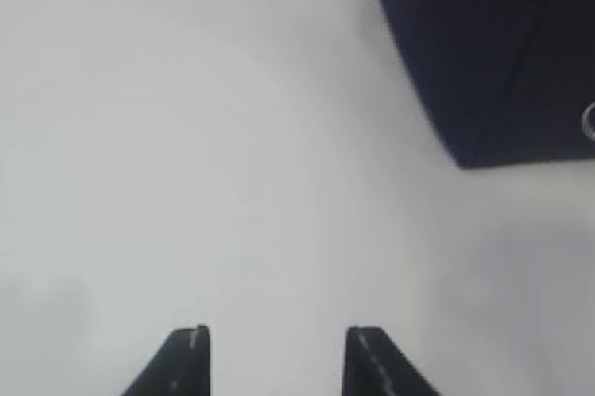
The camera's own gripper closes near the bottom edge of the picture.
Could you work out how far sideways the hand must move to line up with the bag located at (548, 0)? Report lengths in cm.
right by 14.3
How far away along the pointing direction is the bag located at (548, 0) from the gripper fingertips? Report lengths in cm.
27.9
